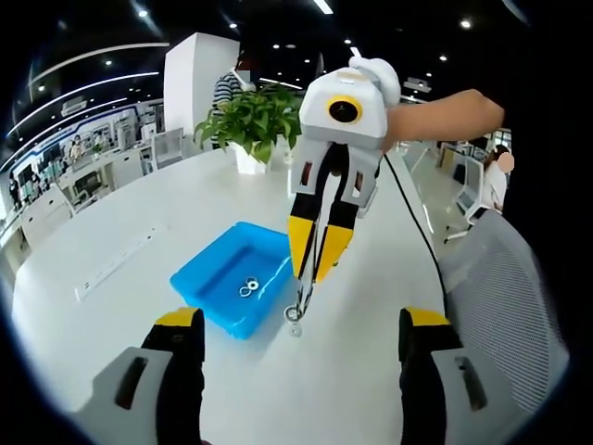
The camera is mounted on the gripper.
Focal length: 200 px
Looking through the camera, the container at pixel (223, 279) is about 0.281 m away.
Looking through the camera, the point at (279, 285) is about 0.257 m away.
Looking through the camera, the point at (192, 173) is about 0.727 m away.
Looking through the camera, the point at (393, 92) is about 0.124 m away.
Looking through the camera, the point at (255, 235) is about 0.327 m away.
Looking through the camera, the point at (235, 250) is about 0.325 m away.
